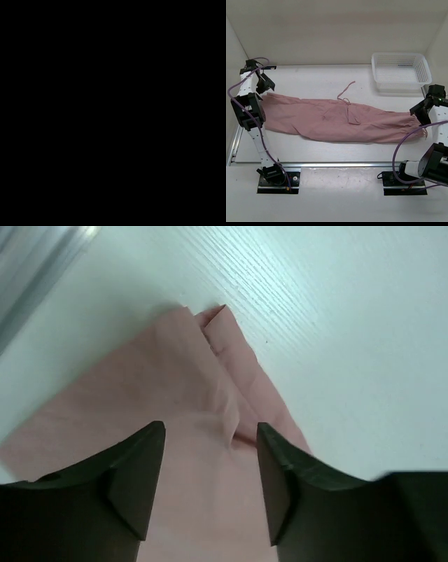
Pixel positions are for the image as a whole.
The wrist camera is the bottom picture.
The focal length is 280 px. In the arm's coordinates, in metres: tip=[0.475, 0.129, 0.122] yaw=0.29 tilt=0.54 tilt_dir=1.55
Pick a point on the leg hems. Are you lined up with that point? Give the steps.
Leg hems: pixel (211, 360)
Going straight down, the gripper lands at: (192, 373)
Gap right in the picture ≈ 0.017 m
Gap up in the picture ≈ 0.012 m
Picture right, in the arm's axes = (cos(yaw), sin(yaw)) = (cos(0.29), sin(0.29)) = (0.958, 0.286)
Picture up, in the arm's axes = (-sin(yaw), cos(yaw)) = (-0.286, 0.958)
Move = gap right × picture right + gap up × picture up = 0.017 × (0.958, 0.286) + 0.012 × (-0.286, 0.958) = (0.013, 0.016) m
Goal = tip + move = (0.475, 0.129) + (0.013, 0.016) = (0.488, 0.145) m
Length of the move = √(0.013² + 0.016²) = 0.021 m
Lined up (within 0.02 m)? 0.021 ≥ 0.02, so no
